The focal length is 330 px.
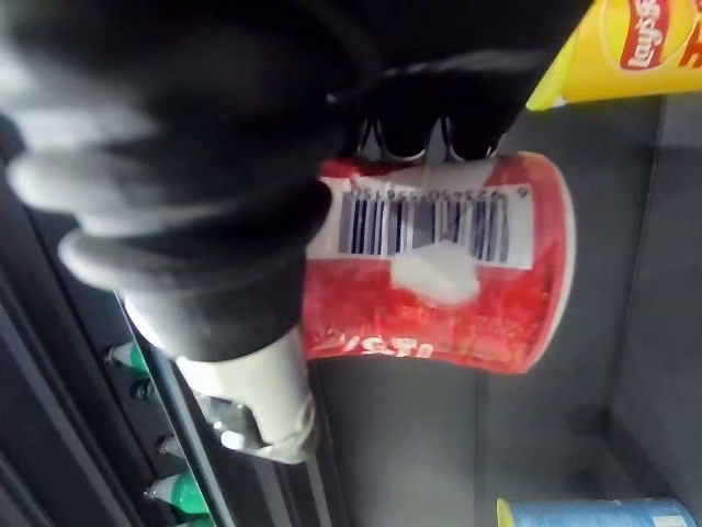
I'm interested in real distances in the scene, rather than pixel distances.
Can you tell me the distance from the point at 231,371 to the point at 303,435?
0.095ft

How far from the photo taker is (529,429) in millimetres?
490

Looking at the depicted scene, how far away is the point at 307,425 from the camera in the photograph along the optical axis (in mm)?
86

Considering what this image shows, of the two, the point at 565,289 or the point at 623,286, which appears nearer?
the point at 565,289

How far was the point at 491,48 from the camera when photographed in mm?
63

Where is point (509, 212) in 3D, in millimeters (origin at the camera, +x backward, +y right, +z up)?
(-89, 44, 17)

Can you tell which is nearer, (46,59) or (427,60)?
(46,59)

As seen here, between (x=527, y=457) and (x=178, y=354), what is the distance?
603 mm

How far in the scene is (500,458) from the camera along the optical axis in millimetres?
518

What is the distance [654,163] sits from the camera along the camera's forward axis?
0.307 m

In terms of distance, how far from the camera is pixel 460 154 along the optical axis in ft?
0.355

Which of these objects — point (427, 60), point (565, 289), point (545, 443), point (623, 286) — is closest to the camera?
point (427, 60)

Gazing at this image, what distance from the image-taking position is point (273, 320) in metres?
0.068

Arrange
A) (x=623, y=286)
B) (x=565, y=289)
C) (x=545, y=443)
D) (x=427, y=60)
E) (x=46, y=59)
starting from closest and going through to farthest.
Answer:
(x=46, y=59) → (x=427, y=60) → (x=565, y=289) → (x=623, y=286) → (x=545, y=443)

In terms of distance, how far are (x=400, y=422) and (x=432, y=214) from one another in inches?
19.09

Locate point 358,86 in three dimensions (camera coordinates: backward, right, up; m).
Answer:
(-0.060, 0.002, 0.035)

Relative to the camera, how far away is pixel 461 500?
22.24 inches

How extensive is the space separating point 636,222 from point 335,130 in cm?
40.4

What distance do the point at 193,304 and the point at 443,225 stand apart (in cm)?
6.5

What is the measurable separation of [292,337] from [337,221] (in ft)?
0.115

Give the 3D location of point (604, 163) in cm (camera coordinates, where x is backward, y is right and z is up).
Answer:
(-34.9, 27.5, 12.1)

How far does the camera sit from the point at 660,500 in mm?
322

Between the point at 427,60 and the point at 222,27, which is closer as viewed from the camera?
the point at 222,27
